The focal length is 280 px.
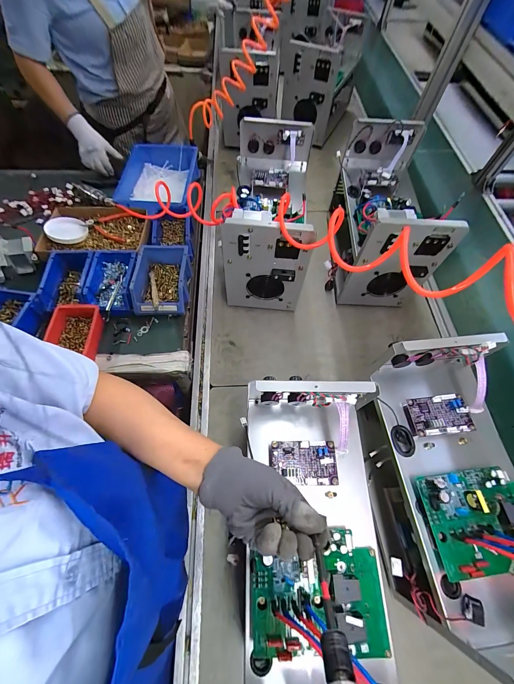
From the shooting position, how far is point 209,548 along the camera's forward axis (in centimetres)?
53.9

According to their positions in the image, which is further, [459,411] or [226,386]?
[226,386]

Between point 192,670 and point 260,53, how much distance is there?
1.419m

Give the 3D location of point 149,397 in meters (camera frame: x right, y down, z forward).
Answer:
(-0.139, 0.073, 0.361)

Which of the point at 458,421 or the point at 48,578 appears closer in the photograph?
the point at 48,578

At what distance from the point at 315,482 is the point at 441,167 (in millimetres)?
1334

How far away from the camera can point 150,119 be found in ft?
3.509

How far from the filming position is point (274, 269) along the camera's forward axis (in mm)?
600

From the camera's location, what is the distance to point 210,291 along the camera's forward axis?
80.0cm

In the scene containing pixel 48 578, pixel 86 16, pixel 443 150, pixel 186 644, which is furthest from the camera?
pixel 443 150

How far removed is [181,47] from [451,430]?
74.12 inches

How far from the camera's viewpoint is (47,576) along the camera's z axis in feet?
0.603

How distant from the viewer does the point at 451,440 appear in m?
0.450

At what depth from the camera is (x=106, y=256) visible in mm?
713

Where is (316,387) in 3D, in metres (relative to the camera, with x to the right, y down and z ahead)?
(0.079, 0.060, 0.371)

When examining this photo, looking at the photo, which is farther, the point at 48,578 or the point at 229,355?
the point at 229,355

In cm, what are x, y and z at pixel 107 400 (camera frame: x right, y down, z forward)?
(-17.9, 7.0, 33.3)

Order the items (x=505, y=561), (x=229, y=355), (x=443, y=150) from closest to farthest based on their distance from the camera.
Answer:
(x=505, y=561), (x=229, y=355), (x=443, y=150)

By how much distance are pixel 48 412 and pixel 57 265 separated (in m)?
0.627

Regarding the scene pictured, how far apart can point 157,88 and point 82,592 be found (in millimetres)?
1370

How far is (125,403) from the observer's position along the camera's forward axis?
34.0 cm

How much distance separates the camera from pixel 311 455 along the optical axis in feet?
1.346

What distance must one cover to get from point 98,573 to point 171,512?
7.50 inches
